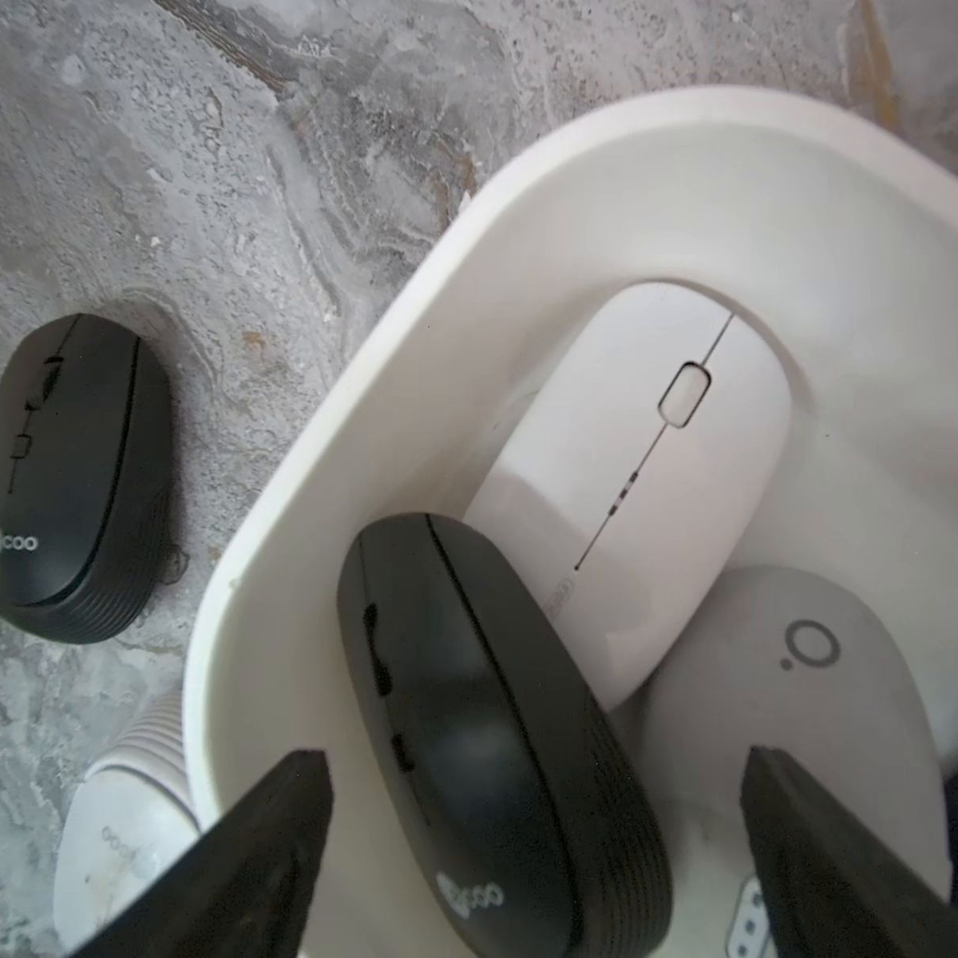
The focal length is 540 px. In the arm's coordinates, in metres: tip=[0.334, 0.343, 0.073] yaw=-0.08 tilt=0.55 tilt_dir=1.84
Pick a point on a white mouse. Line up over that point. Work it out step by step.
White mouse: pixel (651, 464)
Going straight down, the gripper lands at: (544, 777)
Offset right in the picture ≈ 0.019 m
Offset up in the picture ≈ 0.054 m
Picture right, in the arm's axes = (cos(yaw), sin(yaw)) = (cos(-0.08), sin(-0.08)) = (0.997, -0.080)
Picture up, in the arm's axes = (-sin(yaw), cos(yaw)) = (0.080, 0.997)
Move = offset right × picture right + offset up × picture up = 0.019 × (0.997, -0.080) + 0.054 × (0.080, 0.997) = (0.023, 0.052) m
Goal = tip + move = (0.334, 0.343) + (0.023, 0.052) = (0.357, 0.395) m
Distance to move = √(0.023² + 0.052²) = 0.057 m
Lined up to begin with (within 0.02 m)? 0.057 ≥ 0.02, so no
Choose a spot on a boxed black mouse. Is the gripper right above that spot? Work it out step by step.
Boxed black mouse: pixel (493, 730)
Going straight down, the gripper lands at: (544, 777)
Offset right in the picture ≈ -0.008 m
Offset up in the picture ≈ 0.008 m
Picture right, in the arm's axes = (cos(yaw), sin(yaw)) = (cos(-0.08), sin(-0.08)) = (0.997, -0.080)
Picture up, in the arm's axes = (-sin(yaw), cos(yaw)) = (0.080, 0.997)
Move = offset right × picture right + offset up × picture up = -0.008 × (0.997, -0.080) + 0.008 × (0.080, 0.997) = (-0.007, 0.009) m
Goal = tip + move = (0.334, 0.343) + (-0.007, 0.009) = (0.327, 0.352) m
Distance to move = √((-0.007)² + 0.009²) = 0.011 m
Lined up (within 0.02 m)? 0.011 < 0.02, so yes
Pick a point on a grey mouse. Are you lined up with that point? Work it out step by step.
Grey mouse: pixel (801, 664)
Going straight down, the gripper lands at: (544, 777)
Offset right in the picture ≈ 0.050 m
Offset up in the picture ≈ 0.013 m
Picture right, in the arm's axes = (cos(yaw), sin(yaw)) = (cos(-0.08), sin(-0.08)) = (0.997, -0.080)
Picture up, in the arm's axes = (-sin(yaw), cos(yaw)) = (0.080, 0.997)
Move = offset right × picture right + offset up × picture up = 0.050 × (0.997, -0.080) + 0.013 × (0.080, 0.997) = (0.051, 0.009) m
Goal = tip + move = (0.334, 0.343) + (0.051, 0.009) = (0.385, 0.352) m
Distance to move = √(0.051² + 0.009²) = 0.052 m
Lined up (within 0.02 m)? 0.052 ≥ 0.02, so no
